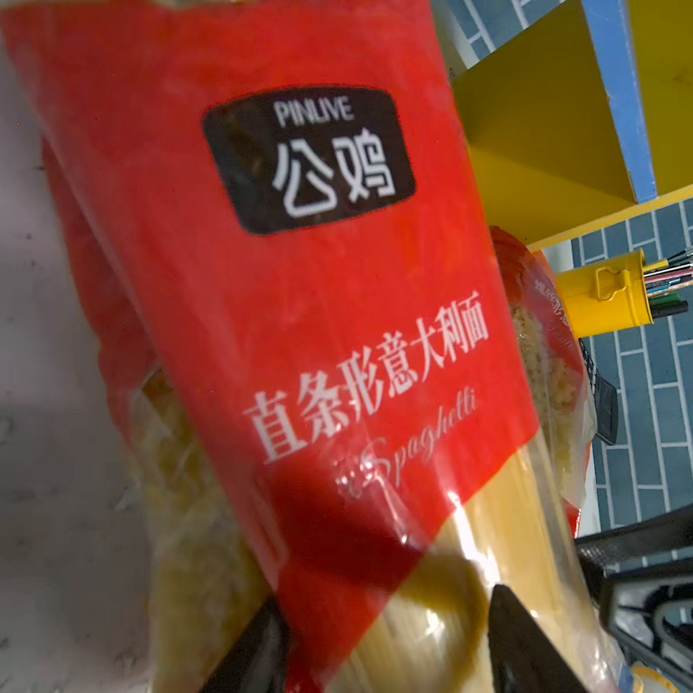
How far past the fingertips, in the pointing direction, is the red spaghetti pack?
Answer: 12 mm
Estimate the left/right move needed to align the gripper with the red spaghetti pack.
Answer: Left: 11 mm
